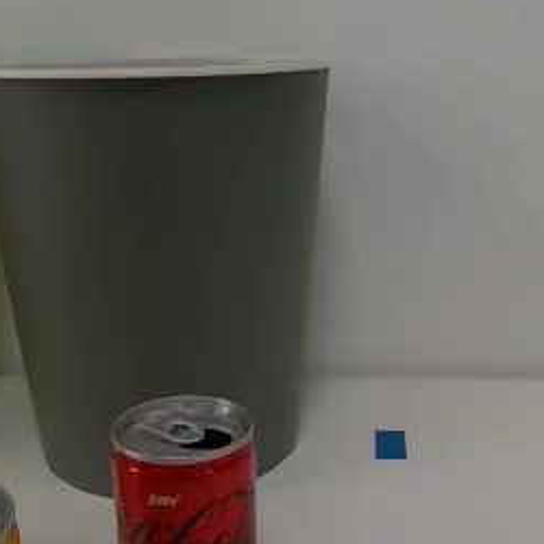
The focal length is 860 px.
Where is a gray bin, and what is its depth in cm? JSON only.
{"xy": [131, 233], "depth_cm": 41.5}
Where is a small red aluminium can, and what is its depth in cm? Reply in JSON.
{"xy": [181, 484], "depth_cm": 29.8}
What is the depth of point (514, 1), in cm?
55.7
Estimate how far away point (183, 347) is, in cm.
44.1
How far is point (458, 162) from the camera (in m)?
0.59
